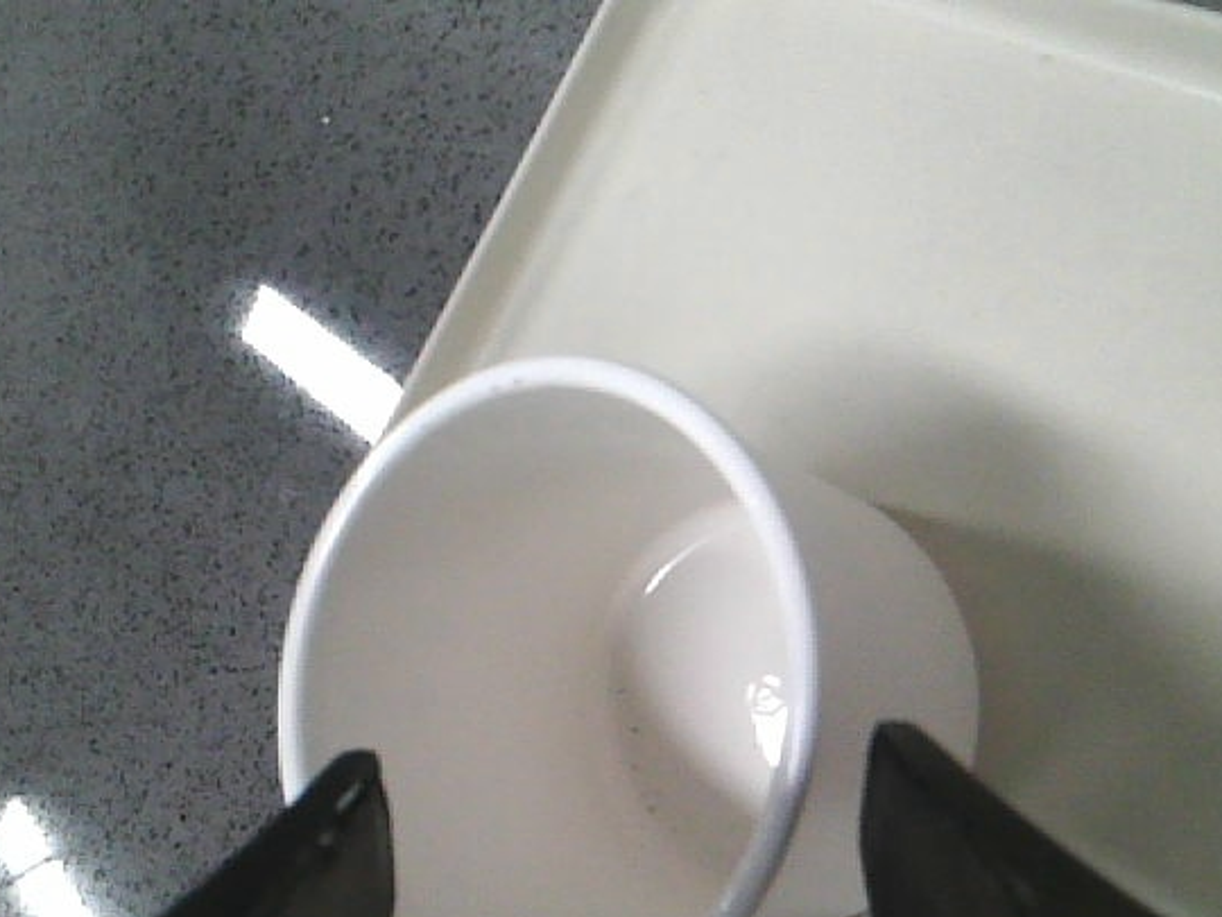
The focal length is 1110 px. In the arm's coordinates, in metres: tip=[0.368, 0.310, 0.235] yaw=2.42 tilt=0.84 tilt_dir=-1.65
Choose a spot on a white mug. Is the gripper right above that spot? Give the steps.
White mug: at (618, 644)
Going straight down, the gripper lands at: (757, 824)
Error right in the picture ~ -0.076 m
Error up in the picture ~ 0.041 m
Picture right, in the arm's axes = (cos(yaw), sin(yaw)) = (cos(2.42), sin(2.42)) = (-0.751, 0.661)
Picture up, in the arm's axes = (-sin(yaw), cos(yaw)) = (-0.661, -0.751)
Move = error right * picture right + error up * picture up = -0.076 * (-0.751, 0.661) + 0.041 * (-0.661, -0.751) = (0.030, -0.081) m
Target = tip + move = (0.368, 0.310) + (0.030, -0.081) = (0.398, 0.229) m
Distance to move = sqrt(0.030**2 + (-0.081)**2) = 0.086 m
Lined up (within 0.02 m)? 0.086 >= 0.02, so no
